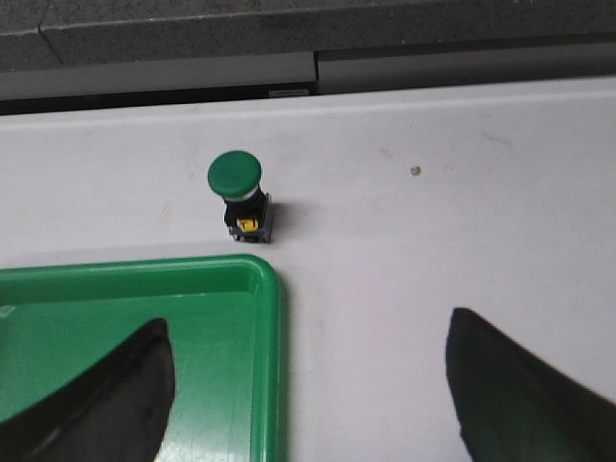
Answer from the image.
Could you estimate how far the green button located at (242, 197) is from the camera?
1) 8.1 centimetres
2) 16.3 centimetres
3) 66.1 centimetres
4) 32.9 centimetres
4
Could you estimate how far pixel (442, 402) is from the camera?
1) 31.4 centimetres
2) 11.3 centimetres
3) 18.9 centimetres
1
Could you estimate how far pixel (230, 353) is from the camera?
1) 18.4 centimetres
2) 5.4 centimetres
3) 10.0 centimetres
4) 34.1 centimetres
4
Could you estimate how far pixel (281, 288) is from the camera?
1) 36.2 centimetres
2) 154.4 centimetres
3) 74.7 centimetres
1
Could you estimate how far pixel (481, 98) is from the camera?
1) 88.0 centimetres
2) 177.2 centimetres
3) 43.8 centimetres
4) 356.5 centimetres
3
Could you estimate how far pixel (116, 74) is from the camera?
1) 27.6 centimetres
2) 44.7 centimetres
2
Which one is closer up, pixel (553, 239) or pixel (28, 417)?
1) pixel (553, 239)
2) pixel (28, 417)
2
